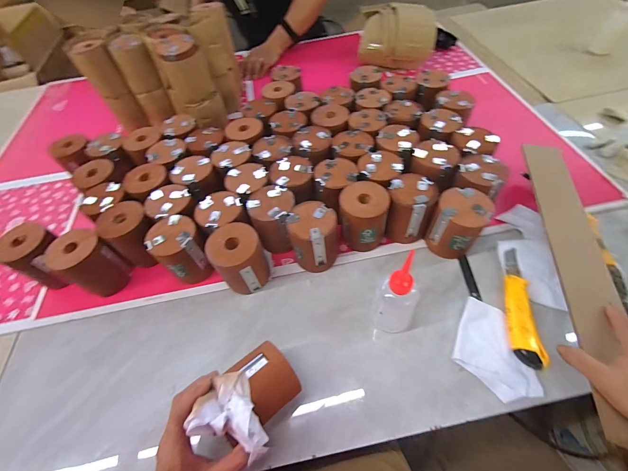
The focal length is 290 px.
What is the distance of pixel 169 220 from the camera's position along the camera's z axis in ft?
1.571

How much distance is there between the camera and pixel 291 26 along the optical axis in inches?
37.80

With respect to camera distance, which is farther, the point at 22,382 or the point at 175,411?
the point at 22,382

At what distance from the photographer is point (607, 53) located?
86.8cm

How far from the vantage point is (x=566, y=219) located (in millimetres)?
464

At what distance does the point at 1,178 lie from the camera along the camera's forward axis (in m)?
0.810

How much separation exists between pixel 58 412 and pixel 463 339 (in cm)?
60.1

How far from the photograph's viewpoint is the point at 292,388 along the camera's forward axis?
0.354 m

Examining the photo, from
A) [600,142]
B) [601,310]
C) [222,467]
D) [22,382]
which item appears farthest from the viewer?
[600,142]

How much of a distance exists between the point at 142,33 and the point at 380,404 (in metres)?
0.876

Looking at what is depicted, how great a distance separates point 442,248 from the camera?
1.629 ft

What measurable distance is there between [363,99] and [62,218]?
0.725 meters

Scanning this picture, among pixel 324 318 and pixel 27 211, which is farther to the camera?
pixel 27 211

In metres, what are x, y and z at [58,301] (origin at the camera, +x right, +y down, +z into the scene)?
(-0.466, 0.120, 0.531)

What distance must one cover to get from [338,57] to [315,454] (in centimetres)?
113.6

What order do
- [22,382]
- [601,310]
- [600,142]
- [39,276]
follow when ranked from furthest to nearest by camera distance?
1. [600,142]
2. [39,276]
3. [22,382]
4. [601,310]

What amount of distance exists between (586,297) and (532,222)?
6.82 inches

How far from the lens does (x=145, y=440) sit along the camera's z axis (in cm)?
39.7

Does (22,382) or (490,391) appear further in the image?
(22,382)

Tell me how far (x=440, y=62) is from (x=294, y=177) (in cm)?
74.1

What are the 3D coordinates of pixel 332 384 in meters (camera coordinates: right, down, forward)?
(0.026, 0.212, 0.413)

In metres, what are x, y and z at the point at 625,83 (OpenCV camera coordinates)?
(0.921, -0.450, 0.860)

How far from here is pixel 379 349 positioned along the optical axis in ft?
1.442
